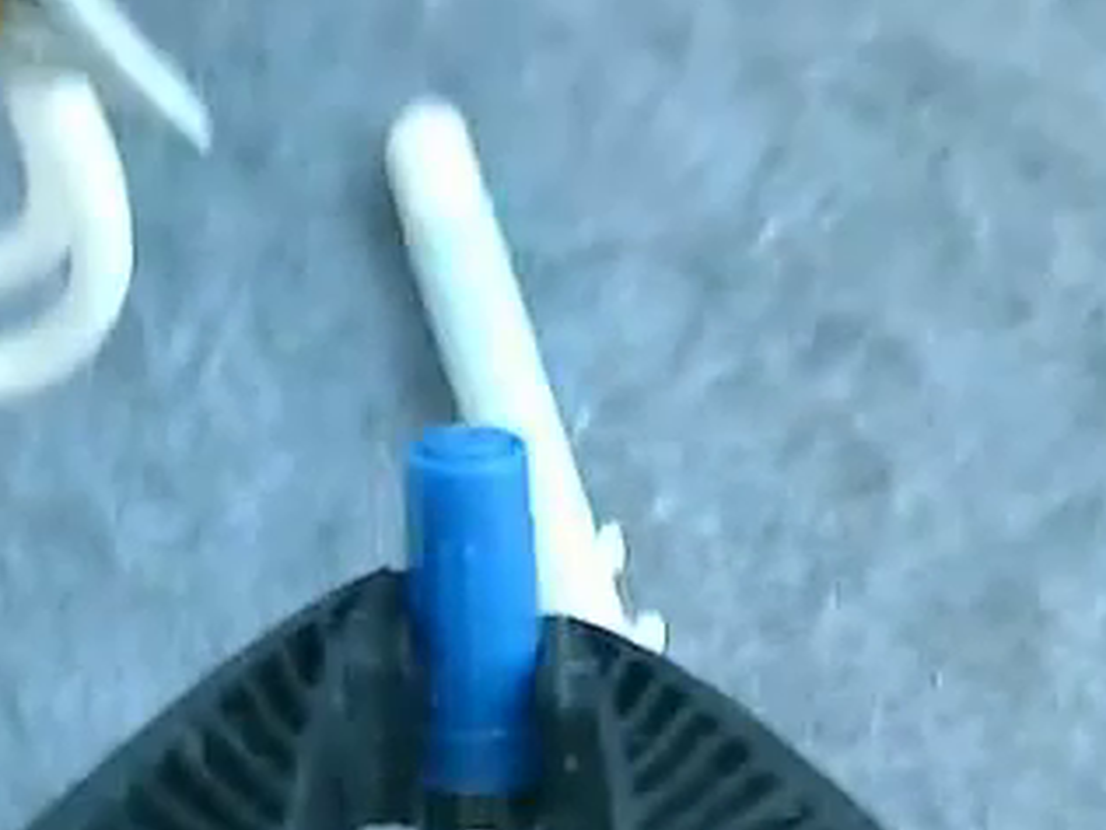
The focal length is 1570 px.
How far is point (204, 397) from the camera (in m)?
0.209
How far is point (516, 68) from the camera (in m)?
0.223
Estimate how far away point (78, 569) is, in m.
0.203
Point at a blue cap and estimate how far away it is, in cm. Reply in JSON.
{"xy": [470, 544], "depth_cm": 12.1}
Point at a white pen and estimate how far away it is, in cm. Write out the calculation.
Pixel: (484, 334)
Opposite edges: (457, 404), (545, 370)
Apparent size = sqrt((545 - 457)^2 + (404 - 370)^2) = 94 px
Physical size ≈ 1.2 cm
Distance = focal length * physical size / apparent size = 1570 * 1.2 / 94 = 20.0 cm
